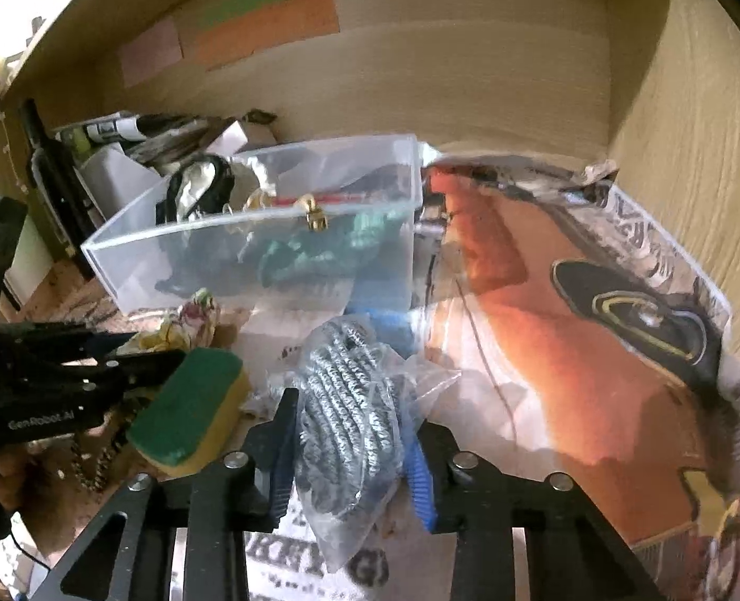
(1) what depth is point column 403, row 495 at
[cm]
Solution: Around 10.4 centimetres
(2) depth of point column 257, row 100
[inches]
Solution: Around 14.2 inches
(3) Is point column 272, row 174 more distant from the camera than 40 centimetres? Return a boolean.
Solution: False
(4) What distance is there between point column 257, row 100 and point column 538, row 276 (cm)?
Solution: Around 39.8 centimetres
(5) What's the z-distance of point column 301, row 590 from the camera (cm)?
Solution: Around 7.7 centimetres
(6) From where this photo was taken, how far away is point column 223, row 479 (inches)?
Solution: Around 2.5 inches
